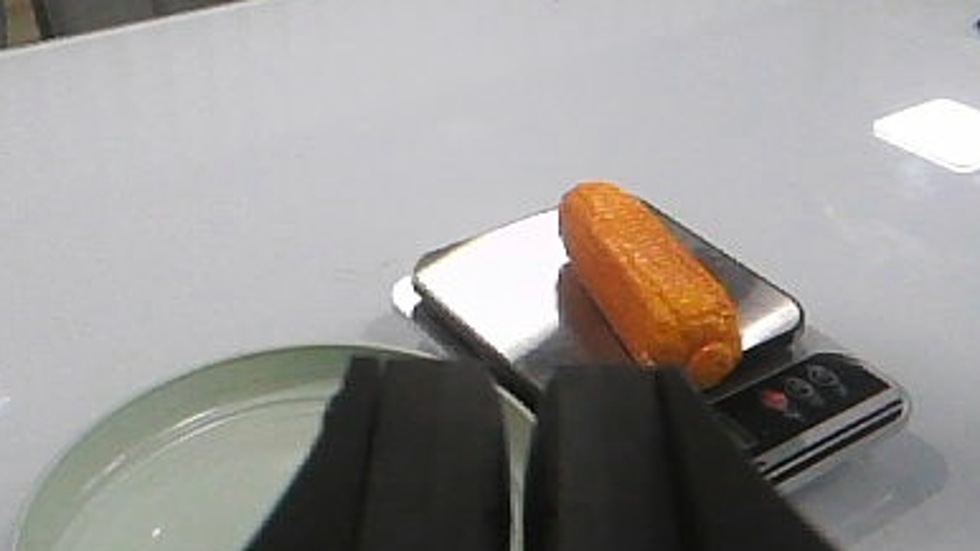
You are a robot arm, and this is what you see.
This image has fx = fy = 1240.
Suppose the corn and a cup placed at the exact middle of the image trade positions. Which way does the cup travel, left or right?
=> right
If the camera swivels sideways, in which direction, right or left, is the corn lost before it is ever centred?
=> left
Turning the picture 90 degrees anticlockwise into portrait, which half would hold the plate @ (148,509), the top or bottom?
=> bottom
